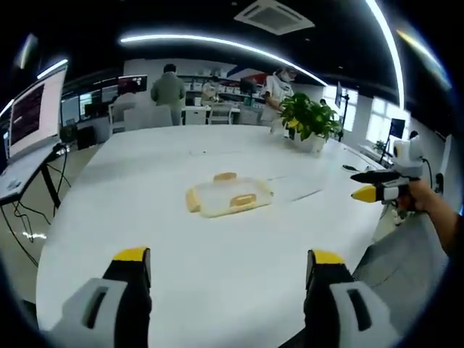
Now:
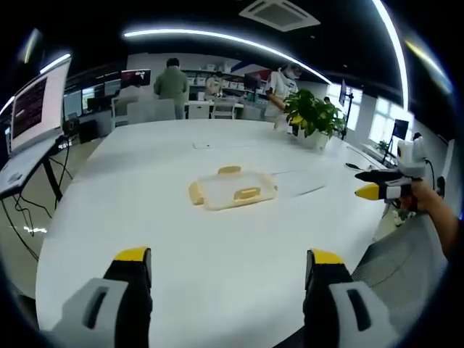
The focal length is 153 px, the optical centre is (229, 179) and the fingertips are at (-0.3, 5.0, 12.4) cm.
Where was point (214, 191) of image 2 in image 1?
[209, 198]
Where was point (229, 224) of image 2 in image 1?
[225, 231]
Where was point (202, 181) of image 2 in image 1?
[198, 188]
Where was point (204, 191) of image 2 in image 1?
[200, 198]
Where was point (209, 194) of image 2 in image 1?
[204, 201]
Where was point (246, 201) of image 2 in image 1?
[242, 207]
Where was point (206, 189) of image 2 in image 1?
[202, 196]
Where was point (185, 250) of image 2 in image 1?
[182, 256]
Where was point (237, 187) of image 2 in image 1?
[233, 194]
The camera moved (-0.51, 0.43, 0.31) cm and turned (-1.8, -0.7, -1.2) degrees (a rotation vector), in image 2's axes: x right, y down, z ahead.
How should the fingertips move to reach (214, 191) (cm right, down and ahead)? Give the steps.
Match in image 1: (209, 198)
Lens distortion: small
Corrected for the turn = (209, 198) rotated by (1.8, 0.7, 1.2) degrees = (211, 193)
Disparity in x = 211 - 214 = -3 px, too small to triangulate
Depth by eye ≈ 32.7 cm
Right of the camera ≈ -3.4 cm
Down from the camera ≈ 2.6 cm
Offset = (right, down, depth) - fingertips = (-3.4, 2.6, 32.7) - (-0.3, 5.0, 12.4) = (-3.1, -2.4, 20.3) cm
If I closed now, would that point be between the fingertips? no
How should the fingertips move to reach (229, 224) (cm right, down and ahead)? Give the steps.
Match in image 1: (225, 231)
Lens distortion: small
Corrected for the turn = (225, 231) rotated by (1.8, 0.7, 1.2) degrees = (226, 226)
Disparity in x = 226 - 229 = -3 px, too small to triangulate
Depth by eye ≈ 26.1 cm
Right of the camera ≈ -0.1 cm
Down from the camera ≈ 7.9 cm
Offset = (right, down, depth) - fingertips = (-0.1, 7.9, 26.1) - (-0.3, 5.0, 12.4) = (0.2, 2.9, 13.7) cm
If I closed now, would that point be between the fingertips? no
